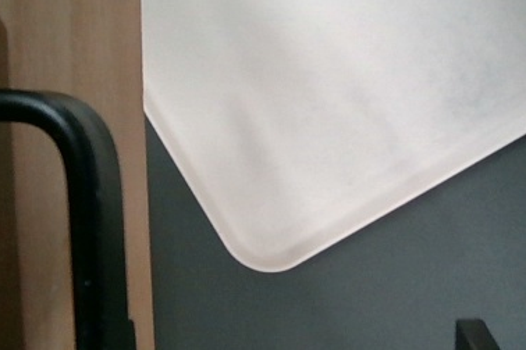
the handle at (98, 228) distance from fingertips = 7 centimeters
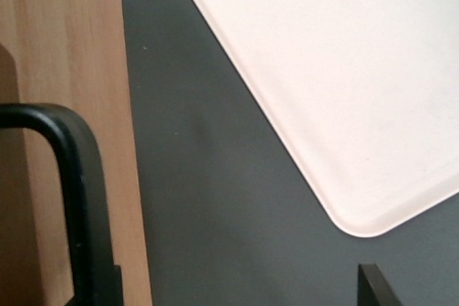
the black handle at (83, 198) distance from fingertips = 7 centimeters
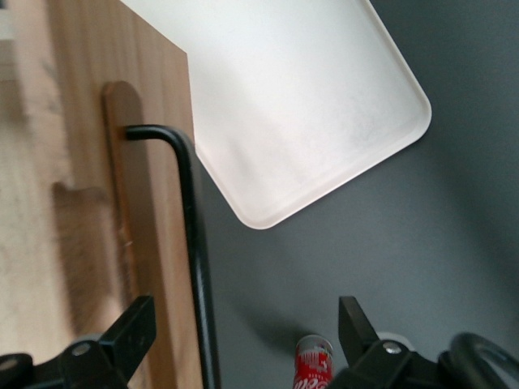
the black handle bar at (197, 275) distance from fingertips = 3 centimeters
